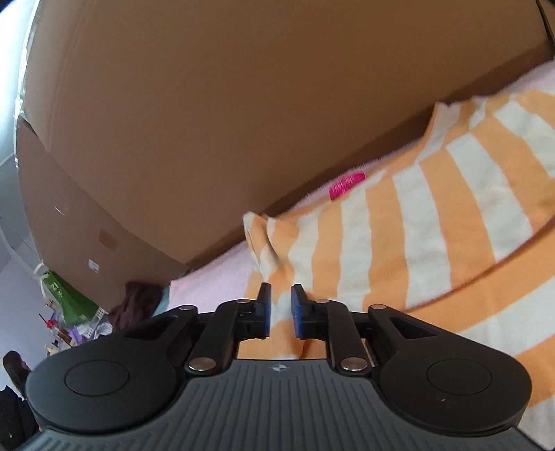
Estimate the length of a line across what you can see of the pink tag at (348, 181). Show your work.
True size ≈ 4.4 cm
Edges: (328, 195), (363, 171)
Size in the image = √((363 − 328)² + (195 − 171)²) = 42 px
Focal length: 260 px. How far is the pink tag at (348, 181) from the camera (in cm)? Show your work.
Distance from the camera = focal length × true size ÷ size in the image = 260 × 4.4 ÷ 42 = 27.2 cm
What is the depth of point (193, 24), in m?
0.190
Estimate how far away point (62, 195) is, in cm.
45.9
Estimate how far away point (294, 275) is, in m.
0.220
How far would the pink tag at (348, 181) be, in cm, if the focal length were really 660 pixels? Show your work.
Distance from the camera = focal length × true size ÷ size in the image = 660 × 4.4 ÷ 42 = 69.1 cm
